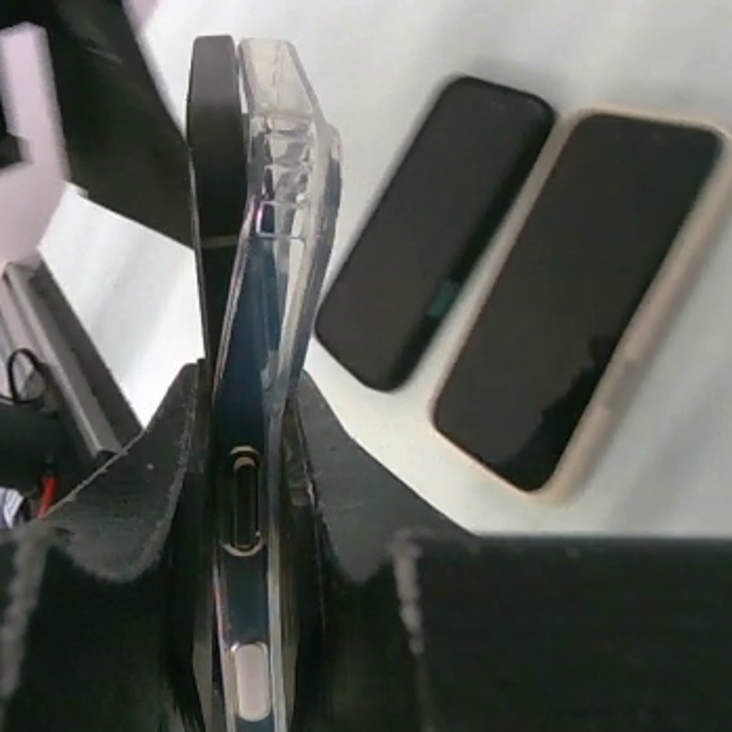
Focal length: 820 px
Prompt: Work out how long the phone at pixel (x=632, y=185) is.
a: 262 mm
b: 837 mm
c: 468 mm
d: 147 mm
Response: d: 147 mm

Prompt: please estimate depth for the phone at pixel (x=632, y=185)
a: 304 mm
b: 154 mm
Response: a: 304 mm

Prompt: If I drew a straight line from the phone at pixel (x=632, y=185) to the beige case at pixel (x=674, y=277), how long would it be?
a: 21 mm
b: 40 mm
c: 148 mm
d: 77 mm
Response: b: 40 mm

